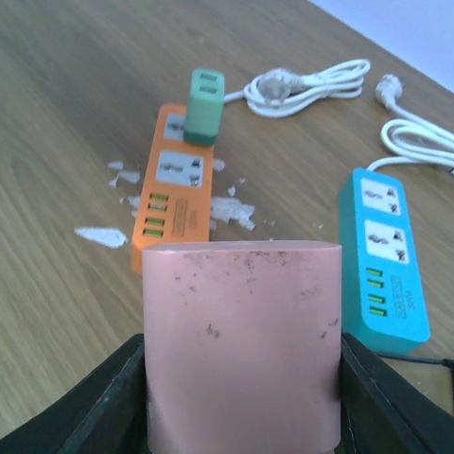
> Suppose the camera sits at the origin with axes x right, y down, z forward. Where, in millimetres, is the pink adapter?
0, 16, 71
